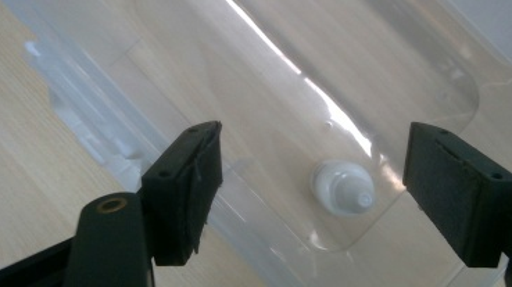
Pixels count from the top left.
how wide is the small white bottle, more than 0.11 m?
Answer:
nope
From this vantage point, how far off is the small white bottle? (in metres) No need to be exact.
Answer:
0.21 m
